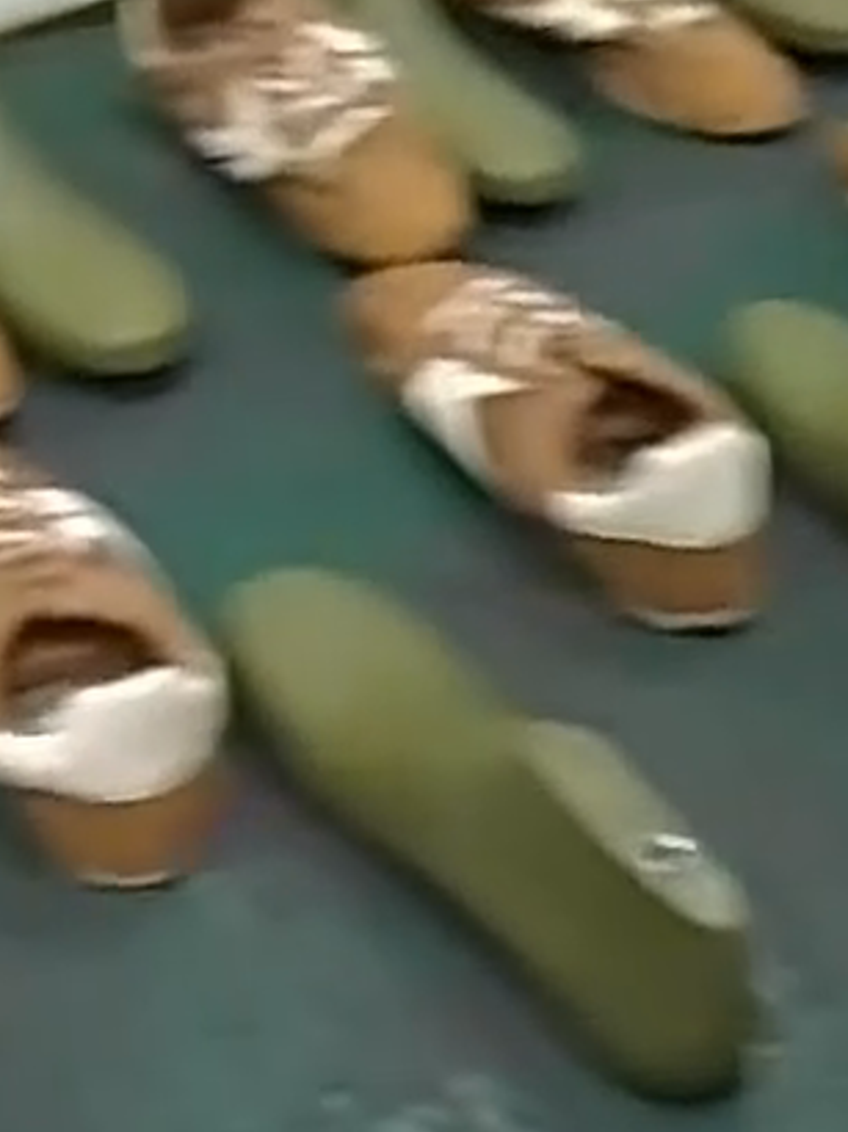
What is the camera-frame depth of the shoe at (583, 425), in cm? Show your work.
Edge pixels: (357, 278), (753, 618)
Real size across the view ≈ 23.9 cm
Size in pixels = √((753 - 357)² + (618 - 278)²) = 522 px
Focal length ≈ 2160 px
Depth = focal length · real size / size in pixels = 2160 · 23.9 / 522 = 98.9 cm
